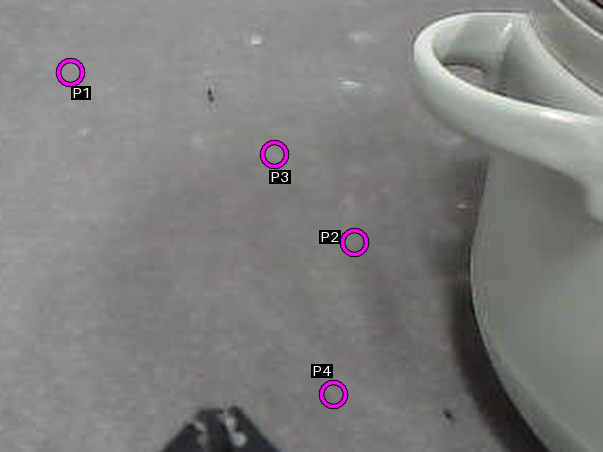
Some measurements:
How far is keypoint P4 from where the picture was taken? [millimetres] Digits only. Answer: 318
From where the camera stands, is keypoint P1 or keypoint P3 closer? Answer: keypoint P3
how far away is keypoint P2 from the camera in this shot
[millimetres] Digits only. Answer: 397
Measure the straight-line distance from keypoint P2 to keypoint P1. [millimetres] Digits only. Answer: 234
